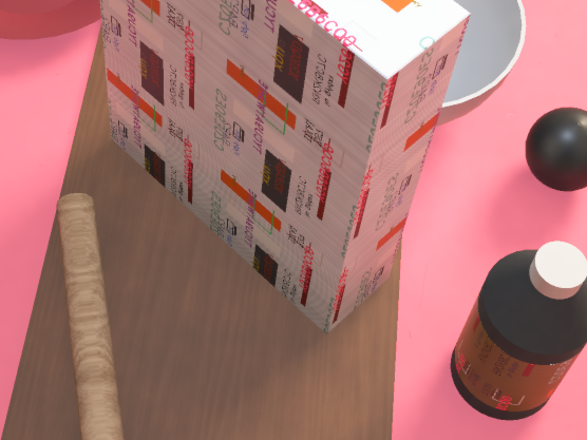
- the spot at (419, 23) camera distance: 564 mm.
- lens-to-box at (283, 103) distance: 630 mm.
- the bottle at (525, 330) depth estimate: 668 mm.
